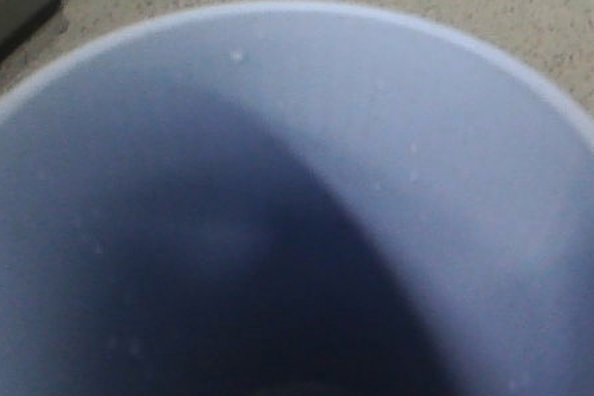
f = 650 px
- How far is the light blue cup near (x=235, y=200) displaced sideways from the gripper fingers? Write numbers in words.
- Left by two centimetres.
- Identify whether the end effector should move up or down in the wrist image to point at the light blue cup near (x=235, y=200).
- Up.
